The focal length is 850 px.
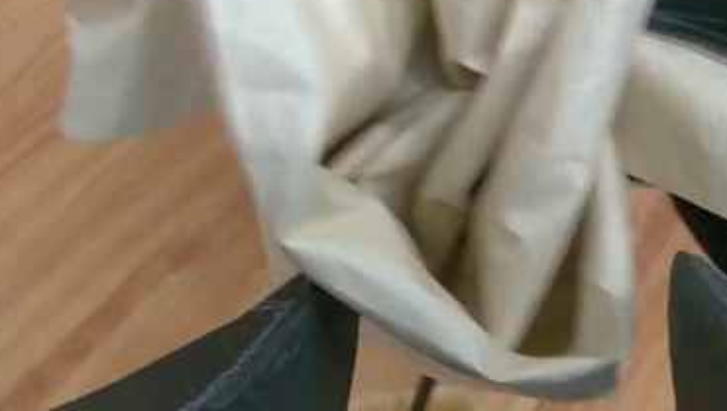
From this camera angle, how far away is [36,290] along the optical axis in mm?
439

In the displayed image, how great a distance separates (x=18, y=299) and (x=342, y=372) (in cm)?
34.2

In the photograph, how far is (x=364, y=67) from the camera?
0.127 m

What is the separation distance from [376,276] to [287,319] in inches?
0.59

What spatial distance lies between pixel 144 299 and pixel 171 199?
5.4cm

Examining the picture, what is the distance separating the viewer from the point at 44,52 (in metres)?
0.484

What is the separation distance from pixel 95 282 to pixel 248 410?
0.372m

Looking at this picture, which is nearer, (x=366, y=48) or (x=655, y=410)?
(x=366, y=48)

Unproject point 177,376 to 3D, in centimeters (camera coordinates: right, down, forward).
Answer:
(-1.9, 1.8, 9.5)

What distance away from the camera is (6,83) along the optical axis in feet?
1.554

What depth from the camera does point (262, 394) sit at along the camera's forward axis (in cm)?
9.0

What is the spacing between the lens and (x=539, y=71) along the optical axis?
0.124 meters

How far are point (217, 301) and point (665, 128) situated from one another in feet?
1.093

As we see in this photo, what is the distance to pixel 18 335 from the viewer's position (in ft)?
1.411

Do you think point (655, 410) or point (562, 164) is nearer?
point (562, 164)

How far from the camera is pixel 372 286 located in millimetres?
121

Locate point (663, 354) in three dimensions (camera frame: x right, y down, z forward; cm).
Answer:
(17.4, 8.7, 47.5)

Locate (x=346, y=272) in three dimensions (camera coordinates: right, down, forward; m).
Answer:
(-0.002, 0.009, 0.122)

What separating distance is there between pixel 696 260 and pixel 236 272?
0.346m

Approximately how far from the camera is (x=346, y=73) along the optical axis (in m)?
0.126
